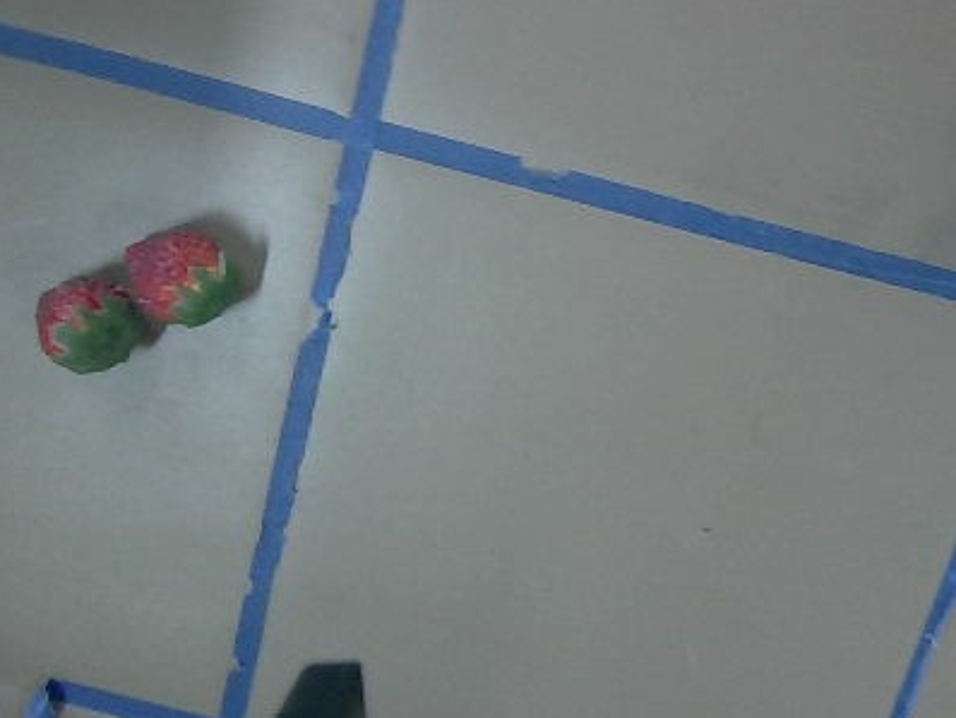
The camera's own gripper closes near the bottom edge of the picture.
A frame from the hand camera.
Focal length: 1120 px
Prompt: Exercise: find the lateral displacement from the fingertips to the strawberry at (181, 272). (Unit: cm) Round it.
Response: left by 15

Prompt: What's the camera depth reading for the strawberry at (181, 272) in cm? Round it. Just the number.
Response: 36

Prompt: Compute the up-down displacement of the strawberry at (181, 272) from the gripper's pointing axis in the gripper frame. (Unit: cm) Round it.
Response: up by 4

